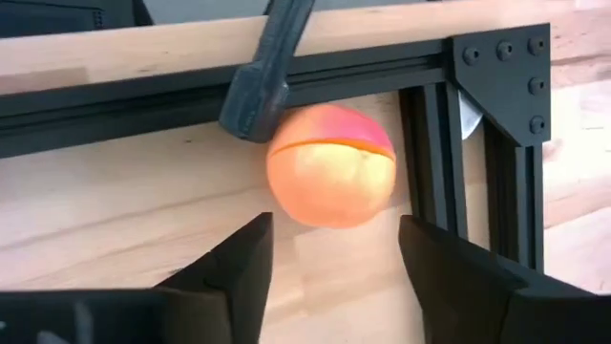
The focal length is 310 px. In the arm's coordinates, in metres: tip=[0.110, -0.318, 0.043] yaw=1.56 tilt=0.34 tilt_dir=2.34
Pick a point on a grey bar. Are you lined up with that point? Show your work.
Grey bar: at (260, 91)
Spot straight below the gripper: (324, 220)
Gap right in the image ≈ -0.024 m
Gap up in the image ≈ 0.048 m
Image right, in the arm's axes = (cos(yaw), sin(yaw)) = (cos(1.56), sin(1.56)) = (0.011, 1.000)
Image up, in the arm's axes = (-sin(yaw), cos(yaw)) = (-1.000, 0.011)
Move = gap right × image right + gap up × image up = -0.024 × (0.011, 1.000) + 0.048 × (-1.000, 0.011) = (-0.048, -0.023) m
New position = tip + move = (0.110, -0.318) + (-0.048, -0.023) = (0.062, -0.341) m
Distance to move = √((-0.048)² + (-0.023)²) = 0.053 m
Lined up (within 0.02 m)? 0.053 ≥ 0.02, so no
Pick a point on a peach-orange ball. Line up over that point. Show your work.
Peach-orange ball: at (331, 179)
Spot straight below the gripper: (324, 220)
Gap right in the image ≈ 0.001 m
Gap up in the image ≈ 0.016 m
Image right, in the arm's axes = (cos(yaw), sin(yaw)) = (cos(1.56), sin(1.56)) = (0.011, 1.000)
Image up, in the arm's axes = (-sin(yaw), cos(yaw)) = (-1.000, 0.011)
Move = gap right × image right + gap up × image up = 0.001 × (0.011, 1.000) + 0.016 × (-1.000, 0.011) = (-0.016, 0.001) m
New position = tip + move = (0.110, -0.318) + (-0.016, 0.001) = (0.094, -0.317) m
Distance to move = √((-0.016)² + 0.001²) = 0.016 m
Already lined up (within 0.02 m)? 0.016 < 0.02, so yes
